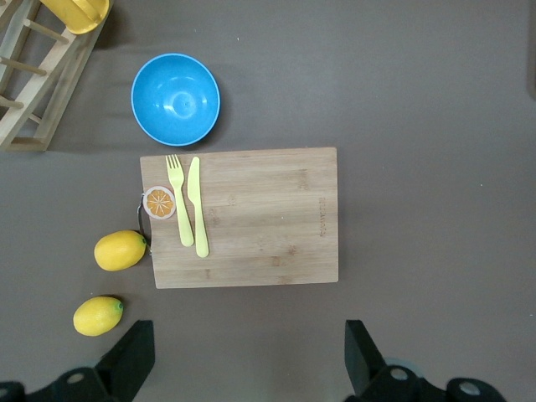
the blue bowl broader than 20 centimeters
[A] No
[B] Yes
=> A
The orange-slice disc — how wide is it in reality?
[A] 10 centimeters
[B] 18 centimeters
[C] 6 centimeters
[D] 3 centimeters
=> C
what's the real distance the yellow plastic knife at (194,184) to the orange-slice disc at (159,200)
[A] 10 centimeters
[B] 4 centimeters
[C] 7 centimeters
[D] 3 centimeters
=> C
